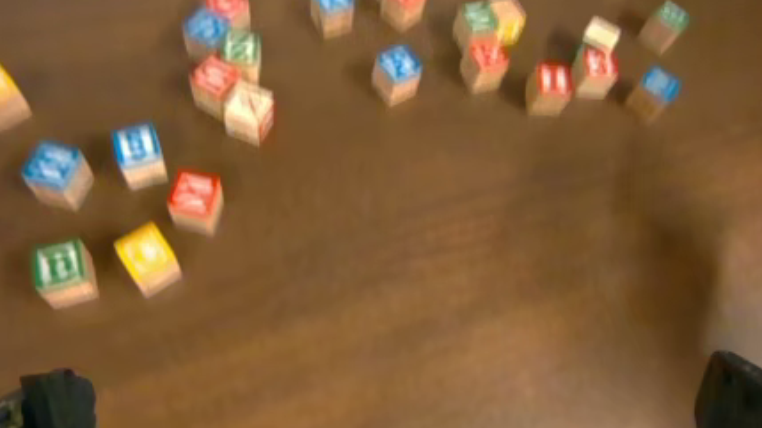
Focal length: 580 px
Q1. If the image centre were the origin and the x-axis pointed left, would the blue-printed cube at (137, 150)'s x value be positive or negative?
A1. positive

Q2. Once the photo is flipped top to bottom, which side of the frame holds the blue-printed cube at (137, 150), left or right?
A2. left

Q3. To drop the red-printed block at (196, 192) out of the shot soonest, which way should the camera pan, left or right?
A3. right

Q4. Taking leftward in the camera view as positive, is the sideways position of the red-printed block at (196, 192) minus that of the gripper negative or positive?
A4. positive

